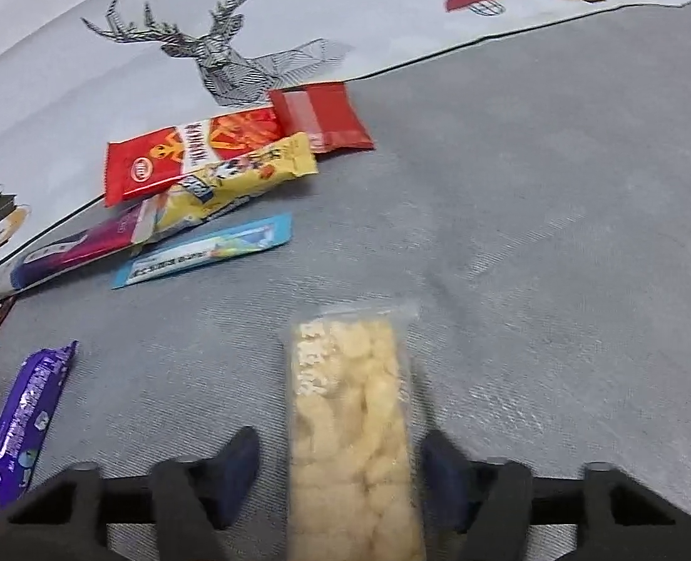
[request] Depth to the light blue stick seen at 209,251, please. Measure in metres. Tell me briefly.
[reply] Roughly 0.197 m from the viewpoint.
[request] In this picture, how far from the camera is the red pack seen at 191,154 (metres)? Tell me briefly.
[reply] The depth is 0.232 m.
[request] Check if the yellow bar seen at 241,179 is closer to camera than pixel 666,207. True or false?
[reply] False.
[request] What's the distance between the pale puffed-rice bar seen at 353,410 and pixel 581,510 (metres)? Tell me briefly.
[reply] The distance is about 0.067 m.
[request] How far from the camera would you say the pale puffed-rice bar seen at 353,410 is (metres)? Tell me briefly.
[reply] I'd say 0.123 m.
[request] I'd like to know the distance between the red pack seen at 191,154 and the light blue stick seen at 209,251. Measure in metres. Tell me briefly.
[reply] My estimate is 0.069 m.
